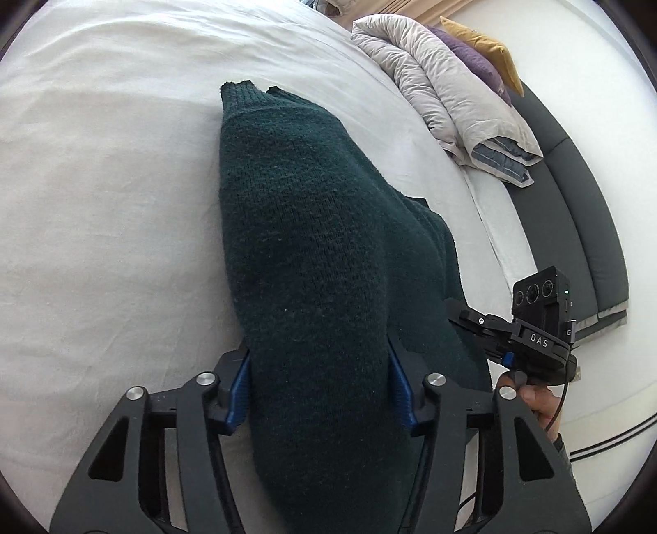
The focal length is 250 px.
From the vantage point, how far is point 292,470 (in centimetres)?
7.1

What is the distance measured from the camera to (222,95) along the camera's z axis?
14.1 centimetres

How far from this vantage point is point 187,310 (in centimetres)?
9.5

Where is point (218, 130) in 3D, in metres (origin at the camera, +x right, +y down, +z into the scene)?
(-0.067, -0.087, 0.140)

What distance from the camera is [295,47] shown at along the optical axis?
297mm

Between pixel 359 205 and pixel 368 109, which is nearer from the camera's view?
pixel 359 205

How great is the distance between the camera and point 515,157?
2.270ft

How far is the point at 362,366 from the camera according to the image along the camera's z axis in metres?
0.084

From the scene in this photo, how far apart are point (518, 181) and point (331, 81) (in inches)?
41.78

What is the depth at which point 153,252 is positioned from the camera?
0.303 feet

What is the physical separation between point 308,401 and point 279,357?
0.019 m

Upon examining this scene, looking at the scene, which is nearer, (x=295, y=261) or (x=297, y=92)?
(x=295, y=261)

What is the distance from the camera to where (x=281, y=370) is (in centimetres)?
8.4

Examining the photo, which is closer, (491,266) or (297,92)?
(297,92)

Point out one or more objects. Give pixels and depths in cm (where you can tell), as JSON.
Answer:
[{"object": "dark green knit sweater", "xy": [296, 214], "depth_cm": 9.8}, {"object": "folded grey duvet", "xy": [444, 95], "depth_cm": 73.9}, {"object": "white bed sheet", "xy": [103, 185]}, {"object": "dark padded headboard", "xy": [583, 214]}]

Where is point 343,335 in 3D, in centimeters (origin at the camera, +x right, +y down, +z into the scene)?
(0.8, 2.5, 8.6)

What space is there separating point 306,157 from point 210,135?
0.073 metres

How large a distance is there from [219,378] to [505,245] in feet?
3.551
